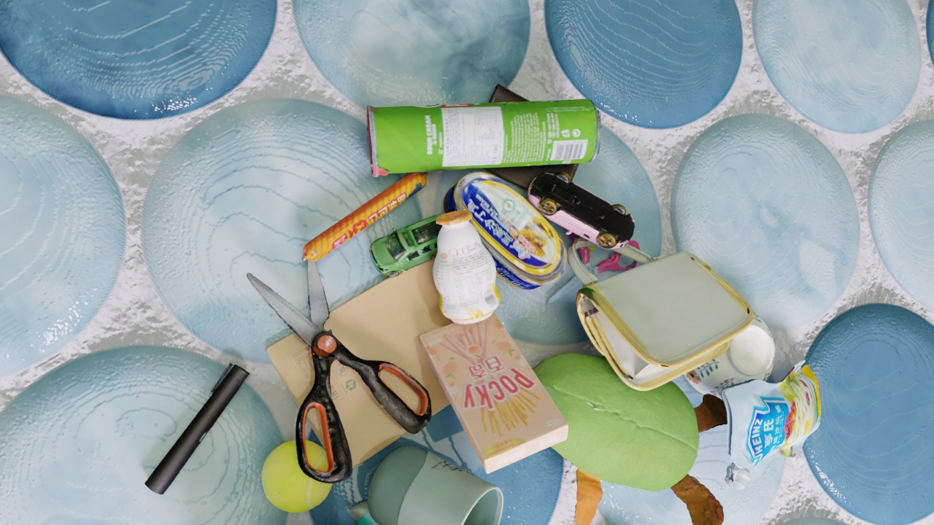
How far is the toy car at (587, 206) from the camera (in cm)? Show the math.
Edge pixels: (529, 184), (631, 237)
Physical span across the view ≈ 12.4 cm
Span in the image = √((631 − 529)² + (237 − 184)²) = 115 px
Focal length ≈ 670 px
Depth = focal length × physical span / span in the image = 670 × 12.4 / 115 = 72.2 cm
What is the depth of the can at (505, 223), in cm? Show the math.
Edge pixels: (461, 178), (553, 281)
Physical span across the view ≈ 14.7 cm
Span in the image = √((553 − 461)² + (281 − 178)²) = 138 px
Depth = focal length × physical span / span in the image = 670 × 14.7 / 138 = 71.4 cm
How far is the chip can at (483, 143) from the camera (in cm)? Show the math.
Edge pixels: (369, 141), (599, 132)
Physical span across the view ≈ 23.9 cm
Span in the image = √((599 − 369)² + (141 − 132)²) = 230 px
Depth = focal length × physical span / span in the image = 670 × 23.9 / 230 = 69.6 cm
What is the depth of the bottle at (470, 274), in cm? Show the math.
Edge pixels: (454, 211), (472, 323)
Physical span across the view ≈ 11.3 cm
Span in the image = √((472 − 454)² + (323 − 211)²) = 113 px
Depth = focal length × physical span / span in the image = 670 × 11.3 / 113 = 67.0 cm
